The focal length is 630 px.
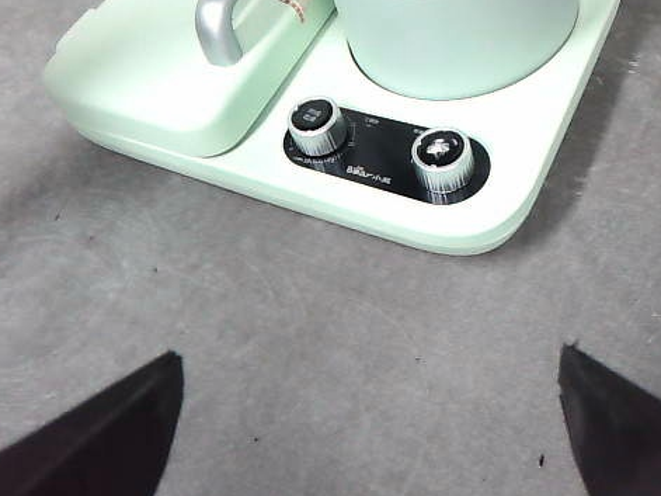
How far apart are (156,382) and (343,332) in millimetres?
277

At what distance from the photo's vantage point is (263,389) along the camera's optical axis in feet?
1.246

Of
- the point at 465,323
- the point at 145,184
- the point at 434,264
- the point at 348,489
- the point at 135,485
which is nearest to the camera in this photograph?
the point at 135,485

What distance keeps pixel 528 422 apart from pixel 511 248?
0.344ft

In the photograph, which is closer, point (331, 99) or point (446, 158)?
point (446, 158)

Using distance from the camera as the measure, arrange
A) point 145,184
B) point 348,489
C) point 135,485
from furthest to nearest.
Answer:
point 145,184 > point 348,489 > point 135,485

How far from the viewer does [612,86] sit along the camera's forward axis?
0.421m

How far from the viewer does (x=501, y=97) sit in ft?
1.220

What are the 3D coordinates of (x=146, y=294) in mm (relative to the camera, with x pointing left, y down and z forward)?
(123, 31, 439)

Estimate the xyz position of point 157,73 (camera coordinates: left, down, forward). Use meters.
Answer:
(0.113, -0.114, 0.418)

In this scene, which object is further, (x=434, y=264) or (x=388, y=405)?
(x=434, y=264)

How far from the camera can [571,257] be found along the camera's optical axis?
367mm

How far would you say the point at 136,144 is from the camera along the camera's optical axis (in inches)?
17.24

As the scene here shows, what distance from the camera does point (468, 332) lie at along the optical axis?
1.188 ft

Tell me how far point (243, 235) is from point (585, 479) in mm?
352

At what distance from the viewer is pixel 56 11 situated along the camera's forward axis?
0.653 m

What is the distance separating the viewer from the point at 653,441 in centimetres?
8.6

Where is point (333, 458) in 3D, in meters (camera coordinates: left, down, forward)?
(-0.002, 0.113, 0.348)

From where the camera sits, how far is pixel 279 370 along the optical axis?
0.383 metres

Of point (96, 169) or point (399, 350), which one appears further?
point (96, 169)

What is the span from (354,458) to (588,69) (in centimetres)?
26.8

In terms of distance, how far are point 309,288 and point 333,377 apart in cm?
6.2

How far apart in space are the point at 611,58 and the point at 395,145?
7.31 inches
